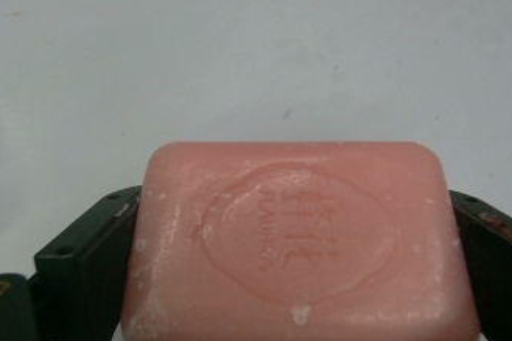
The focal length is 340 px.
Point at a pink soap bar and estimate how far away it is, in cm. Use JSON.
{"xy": [296, 265], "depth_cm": 7.2}
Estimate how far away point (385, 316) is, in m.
0.067
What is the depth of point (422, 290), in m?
0.069
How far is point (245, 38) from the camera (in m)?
0.164
